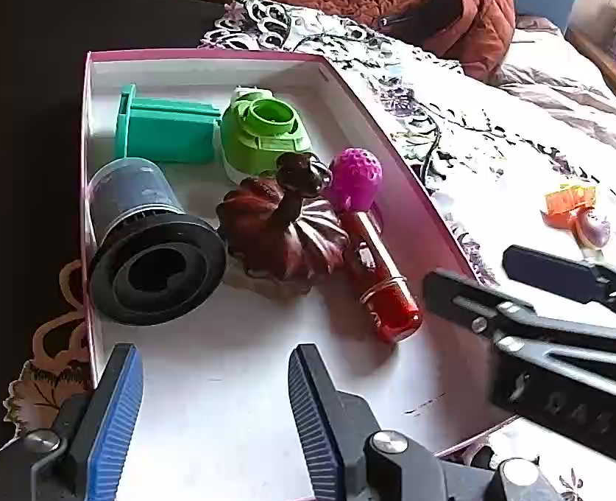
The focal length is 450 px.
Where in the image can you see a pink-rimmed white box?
[87, 132]

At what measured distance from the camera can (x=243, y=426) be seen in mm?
177

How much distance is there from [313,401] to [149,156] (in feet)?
0.65

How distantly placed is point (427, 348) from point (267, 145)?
13.8 cm

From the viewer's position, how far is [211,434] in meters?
0.17

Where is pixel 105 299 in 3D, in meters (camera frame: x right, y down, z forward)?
(-0.081, 0.021, 0.170)

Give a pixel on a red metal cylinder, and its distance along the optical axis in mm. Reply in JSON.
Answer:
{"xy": [383, 284], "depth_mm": 219}

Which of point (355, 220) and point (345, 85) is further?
point (345, 85)

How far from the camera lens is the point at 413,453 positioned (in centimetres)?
7.8

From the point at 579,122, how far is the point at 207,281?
716mm

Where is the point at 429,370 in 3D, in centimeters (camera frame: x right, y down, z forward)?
(6.4, 6.1, 22.1)

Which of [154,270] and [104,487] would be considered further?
[154,270]

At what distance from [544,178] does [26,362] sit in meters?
0.46

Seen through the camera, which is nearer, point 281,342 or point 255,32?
point 281,342

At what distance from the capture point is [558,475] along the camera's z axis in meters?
0.20

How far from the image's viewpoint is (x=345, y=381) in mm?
205

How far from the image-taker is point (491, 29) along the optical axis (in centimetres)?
67.6

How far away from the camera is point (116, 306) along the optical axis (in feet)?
0.57

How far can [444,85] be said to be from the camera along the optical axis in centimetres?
46.5
